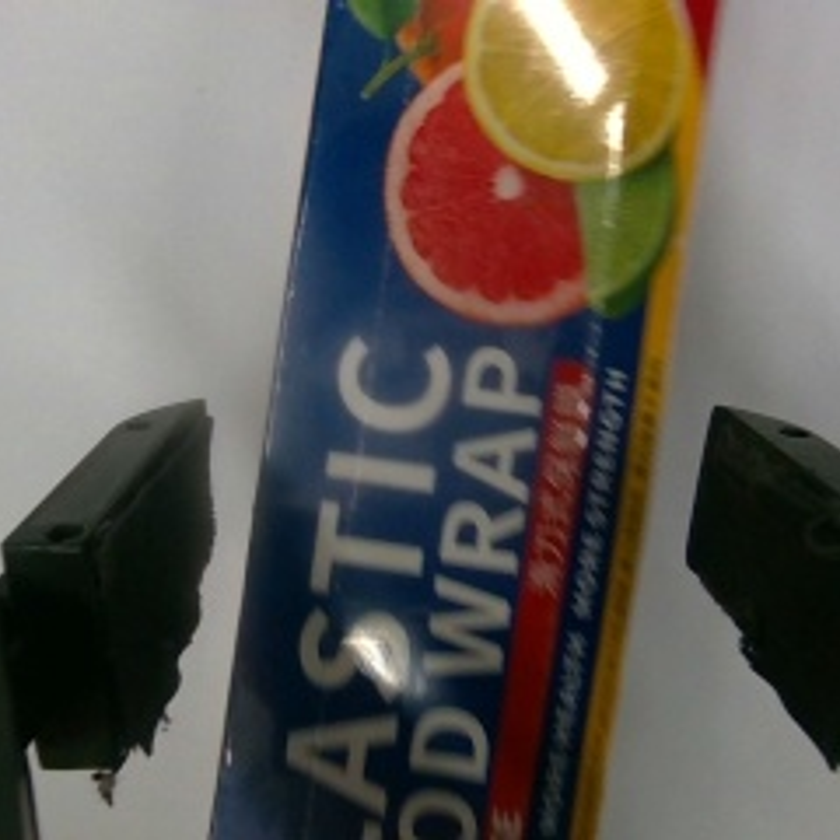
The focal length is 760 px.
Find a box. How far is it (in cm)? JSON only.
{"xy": [505, 155], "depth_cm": 9.4}
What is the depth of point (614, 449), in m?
0.095
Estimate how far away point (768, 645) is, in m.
0.083
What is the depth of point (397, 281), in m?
0.095
